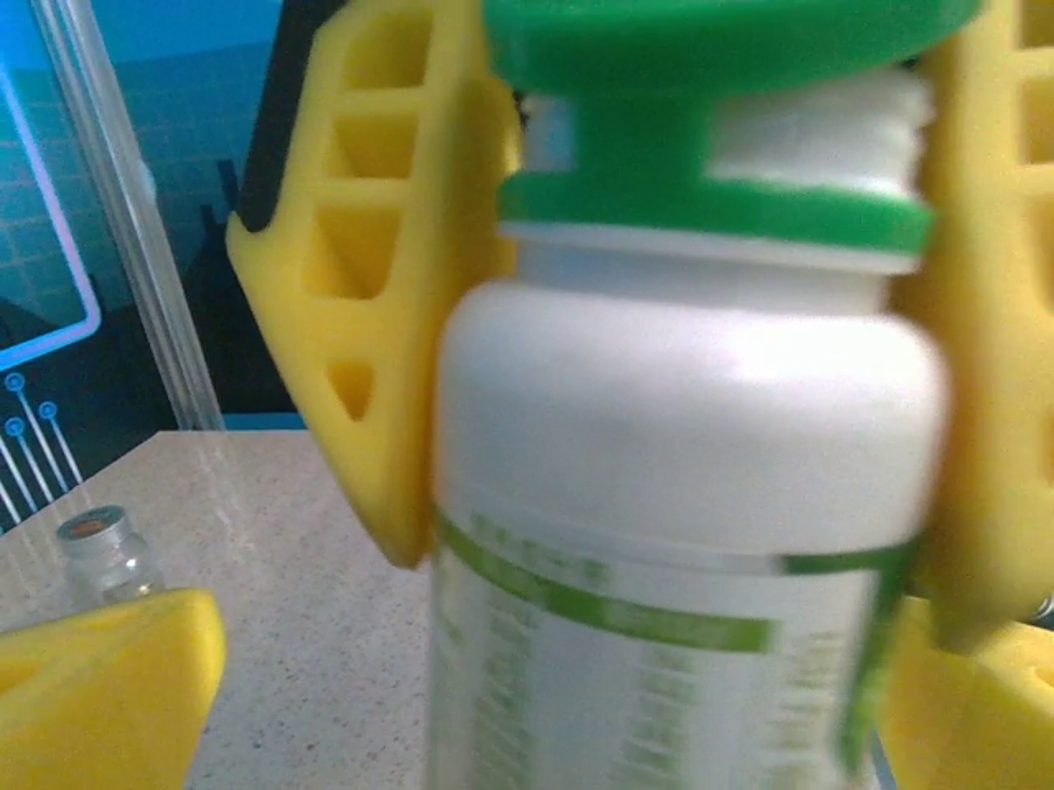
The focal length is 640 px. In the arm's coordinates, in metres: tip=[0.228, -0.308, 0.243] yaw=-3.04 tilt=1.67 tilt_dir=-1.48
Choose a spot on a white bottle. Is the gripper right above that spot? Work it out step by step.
White bottle: at (674, 443)
Spot straight below the gripper: (535, 629)
Offset right in the image ≈ 0.016 m
Offset up in the image ≈ -0.033 m (as if seen from straight overhead; perspective puts the point's pixel above the landing spot)
Image right, in the arm's axes = (cos(yaw), sin(yaw)) = (cos(-3.04), sin(-3.04)) = (-0.995, -0.101)
Image up, in the arm's axes = (-sin(yaw), cos(yaw)) = (0.101, -0.995)
Move = offset right × image right + offset up × image up = 0.016 × (-0.995, -0.101) + (-0.033) × (0.101, -0.995) = (-0.019, 0.031) m
Goal = tip + move = (0.228, -0.308) + (-0.019, 0.031) = (0.209, -0.277) m
Length of the move = √((-0.019)² + 0.031²) = 0.036 m
Lined up (within 0.02 m)? 0.036 ≥ 0.02, so no
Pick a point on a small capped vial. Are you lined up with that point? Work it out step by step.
Small capped vial: at (106, 552)
Spot straight below the gripper: (535, 629)
Offset right in the image ≈ -0.292 m
Offset up in the image ≈ 0.260 m
Image right, in the arm's axes = (cos(yaw), sin(yaw)) = (cos(-3.04), sin(-3.04)) = (-0.995, -0.101)
Image up, in the arm's axes = (-sin(yaw), cos(yaw)) = (0.101, -0.995)
Move = offset right × image right + offset up × image up = -0.292 × (-0.995, -0.101) + 0.260 × (0.101, -0.995) = (0.317, -0.229) m
Goal = tip + move = (0.228, -0.308) + (0.317, -0.229) = (0.545, -0.537) m
Length of the move = √(0.317² + (-0.229)²) = 0.391 m
Lined up (within 0.02 m)? 0.391 ≥ 0.02, so no
